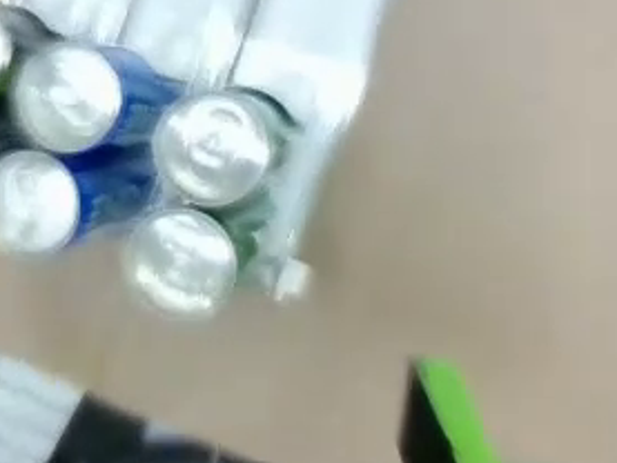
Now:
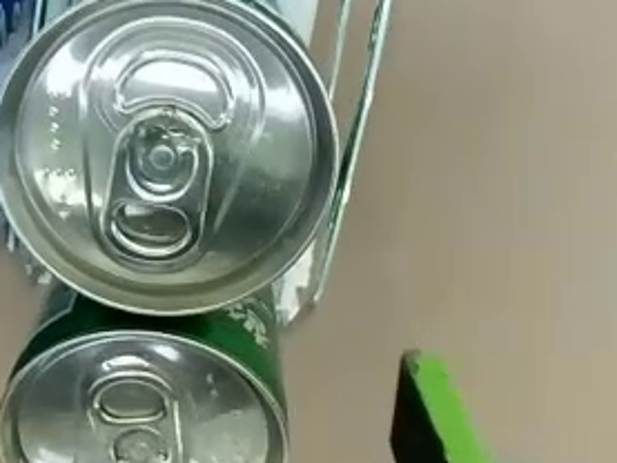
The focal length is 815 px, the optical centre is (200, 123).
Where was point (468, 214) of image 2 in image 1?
[397, 273]
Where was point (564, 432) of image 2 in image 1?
hidden
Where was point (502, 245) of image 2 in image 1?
[415, 296]
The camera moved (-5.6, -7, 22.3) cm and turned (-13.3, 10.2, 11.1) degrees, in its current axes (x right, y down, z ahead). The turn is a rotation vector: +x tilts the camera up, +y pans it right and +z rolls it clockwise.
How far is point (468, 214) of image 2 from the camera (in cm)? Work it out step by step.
Match in image 1: (397, 273)
Lens distortion: too large to triangulate
Depth by eye ≈ 27.0 cm
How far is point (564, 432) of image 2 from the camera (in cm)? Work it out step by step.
Match in image 1: hidden, so can't triangulate
Depth by eye ≈ 29.6 cm
